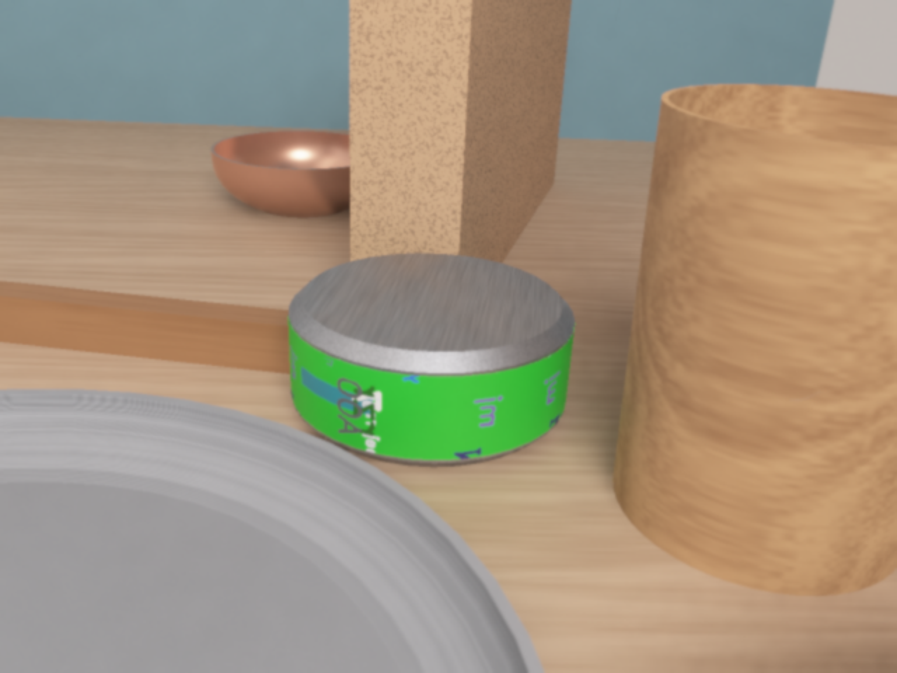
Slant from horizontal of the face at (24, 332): 90°
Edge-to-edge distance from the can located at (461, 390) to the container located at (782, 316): 0.019 meters
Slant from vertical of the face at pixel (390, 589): 63°
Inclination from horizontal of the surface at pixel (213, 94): 90°
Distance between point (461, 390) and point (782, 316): 0.083 meters
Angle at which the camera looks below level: 25°
